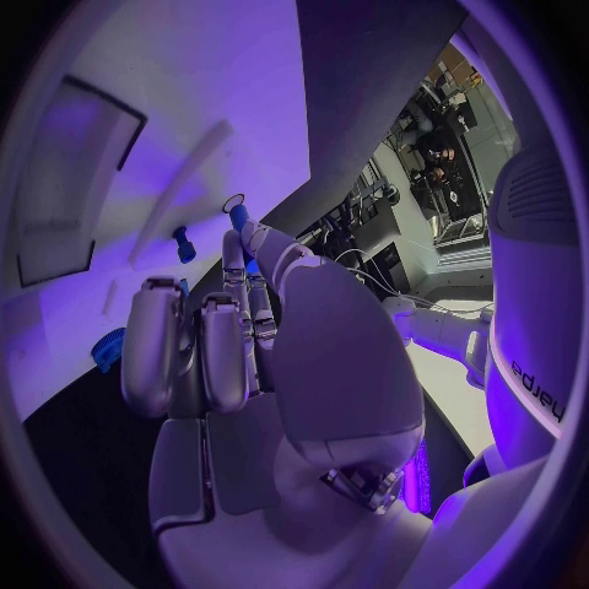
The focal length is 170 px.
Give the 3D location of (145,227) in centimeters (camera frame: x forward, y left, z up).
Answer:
(7.8, 9.2, 3.4)

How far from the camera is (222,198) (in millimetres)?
115

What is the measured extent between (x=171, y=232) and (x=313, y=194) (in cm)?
27.0

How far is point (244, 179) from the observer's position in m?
0.117

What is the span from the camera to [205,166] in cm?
7.7

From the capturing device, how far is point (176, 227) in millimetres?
100

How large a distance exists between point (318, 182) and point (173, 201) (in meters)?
0.238

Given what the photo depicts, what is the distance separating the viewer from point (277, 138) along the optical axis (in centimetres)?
10.2

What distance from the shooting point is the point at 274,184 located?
16.2 centimetres

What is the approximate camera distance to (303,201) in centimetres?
29.9

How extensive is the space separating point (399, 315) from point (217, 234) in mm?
464

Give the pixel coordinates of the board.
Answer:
[147,75]

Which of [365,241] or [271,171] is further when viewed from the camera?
[365,241]

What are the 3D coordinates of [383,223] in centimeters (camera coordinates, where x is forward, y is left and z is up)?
(129.3, -83.8, 49.9)

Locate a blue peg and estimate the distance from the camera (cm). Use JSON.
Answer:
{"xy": [184, 244], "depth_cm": 10.4}

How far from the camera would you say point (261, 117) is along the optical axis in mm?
76

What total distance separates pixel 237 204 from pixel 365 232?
1459 millimetres

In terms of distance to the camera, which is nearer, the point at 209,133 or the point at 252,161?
the point at 209,133
